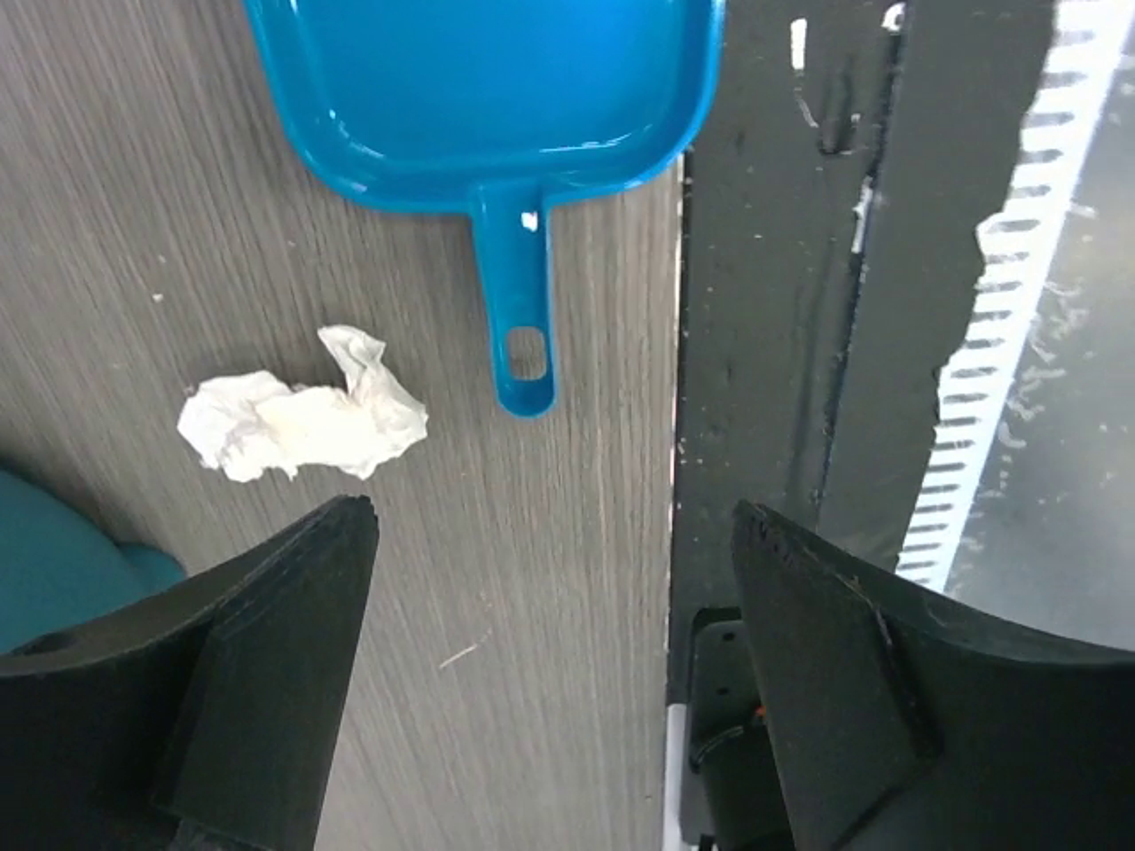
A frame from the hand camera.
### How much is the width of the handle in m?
0.019

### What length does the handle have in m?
0.074

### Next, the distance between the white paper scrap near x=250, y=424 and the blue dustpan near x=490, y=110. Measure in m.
0.123

